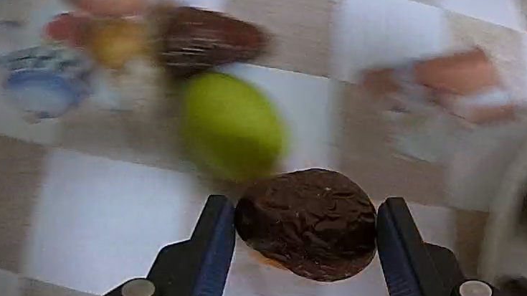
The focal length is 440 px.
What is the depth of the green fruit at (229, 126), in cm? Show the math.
Real size ≈ 4.3 cm
Edges: (180, 142), (279, 111)
Apparent size = √((279 − 180)² + (142 − 111)²) = 104 px
Depth = focal length × real size ÷ apparent size = 440 × 4.3 ÷ 104 = 18.2 cm
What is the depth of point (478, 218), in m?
0.213
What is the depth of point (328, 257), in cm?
11.8
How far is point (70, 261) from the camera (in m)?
0.158
